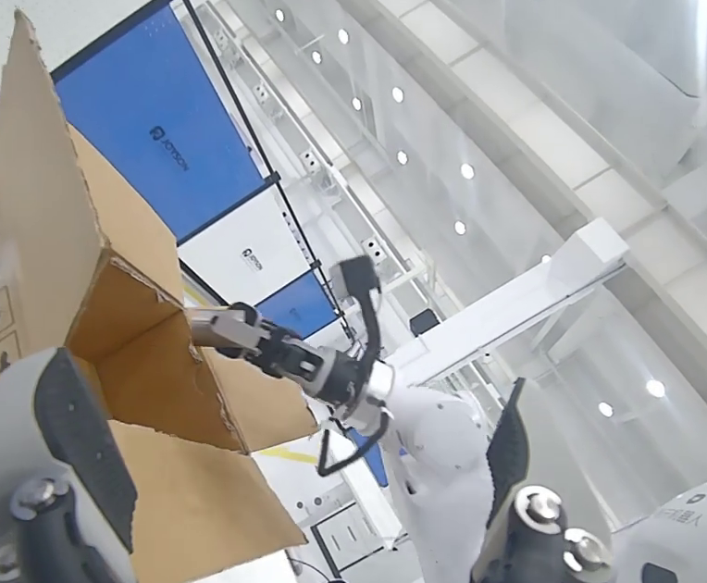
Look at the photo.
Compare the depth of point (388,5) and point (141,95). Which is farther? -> point (388,5)
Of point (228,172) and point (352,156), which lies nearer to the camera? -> point (228,172)
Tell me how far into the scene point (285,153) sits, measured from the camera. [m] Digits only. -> 7.28
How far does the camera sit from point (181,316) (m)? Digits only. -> 0.59
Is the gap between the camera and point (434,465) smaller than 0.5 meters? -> Yep
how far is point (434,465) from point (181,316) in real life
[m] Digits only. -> 0.38
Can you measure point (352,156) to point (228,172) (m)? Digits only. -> 4.75
